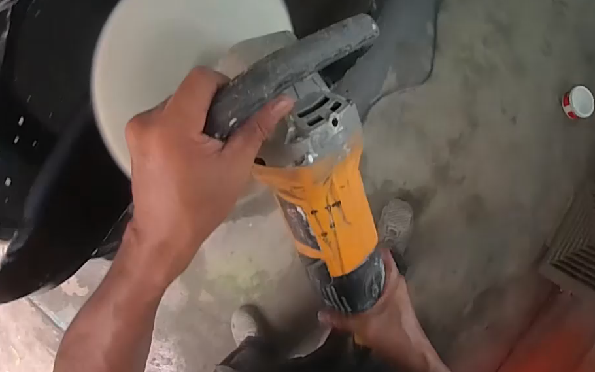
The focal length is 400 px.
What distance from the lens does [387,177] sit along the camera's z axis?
4.390 ft

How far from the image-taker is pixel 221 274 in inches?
56.82

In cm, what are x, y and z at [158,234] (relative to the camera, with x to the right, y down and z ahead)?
(-8.8, 3.1, 24.6)

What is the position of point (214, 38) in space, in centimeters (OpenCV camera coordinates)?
(-7.5, -13.8, 35.2)

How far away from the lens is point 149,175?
22.8cm

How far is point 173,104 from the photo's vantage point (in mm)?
218

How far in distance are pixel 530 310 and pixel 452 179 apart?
61.0cm

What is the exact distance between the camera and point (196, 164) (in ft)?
0.733

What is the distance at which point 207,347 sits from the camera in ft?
4.702

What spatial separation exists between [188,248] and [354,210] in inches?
6.49

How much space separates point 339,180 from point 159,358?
1463mm

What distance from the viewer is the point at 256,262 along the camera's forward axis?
53.27 inches

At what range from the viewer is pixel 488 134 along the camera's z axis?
1.324 m

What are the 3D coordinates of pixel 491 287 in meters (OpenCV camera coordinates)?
(0.726, 0.369, 1.342)

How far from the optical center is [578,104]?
4.080ft

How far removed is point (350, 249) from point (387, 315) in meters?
0.095
